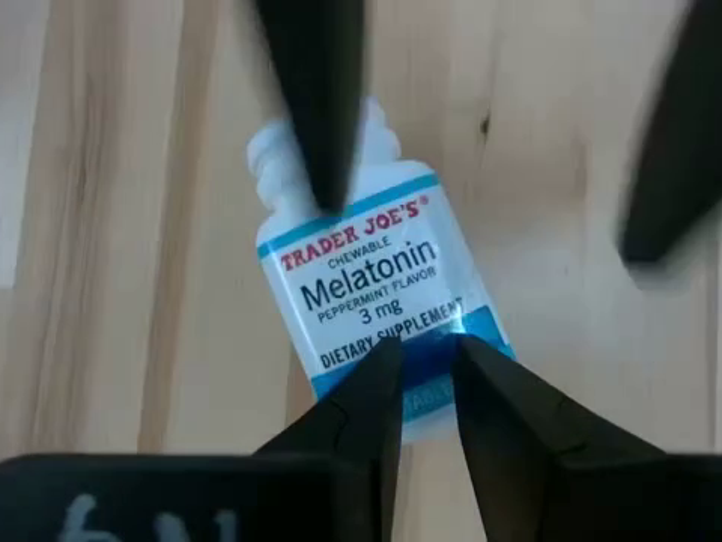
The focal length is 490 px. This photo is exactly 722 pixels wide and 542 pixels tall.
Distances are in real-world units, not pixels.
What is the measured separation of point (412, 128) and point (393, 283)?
0.065m

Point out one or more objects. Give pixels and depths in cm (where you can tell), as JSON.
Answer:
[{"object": "blue band", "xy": [489, 325]}, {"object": "blue-banded label", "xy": [370, 286], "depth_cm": 11.1}]

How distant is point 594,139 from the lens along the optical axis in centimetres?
15.2

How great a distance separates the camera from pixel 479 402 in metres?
0.082

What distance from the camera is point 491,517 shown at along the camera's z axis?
0.257 ft

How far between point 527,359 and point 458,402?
0.194 feet

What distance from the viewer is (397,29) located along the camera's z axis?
0.157 m

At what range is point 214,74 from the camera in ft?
0.516

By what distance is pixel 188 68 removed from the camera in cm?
15.8

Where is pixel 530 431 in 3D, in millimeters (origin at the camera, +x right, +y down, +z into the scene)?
(22, 21, 63)

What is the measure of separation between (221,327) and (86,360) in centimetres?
4.2

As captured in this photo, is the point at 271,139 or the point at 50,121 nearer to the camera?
the point at 271,139

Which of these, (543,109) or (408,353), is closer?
(408,353)

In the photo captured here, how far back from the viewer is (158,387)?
0.150 m

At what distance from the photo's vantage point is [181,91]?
0.516ft

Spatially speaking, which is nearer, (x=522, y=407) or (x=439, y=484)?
(x=522, y=407)

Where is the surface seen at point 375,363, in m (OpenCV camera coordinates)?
(0.003, 0.017, 0.088)

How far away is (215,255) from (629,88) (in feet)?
0.466
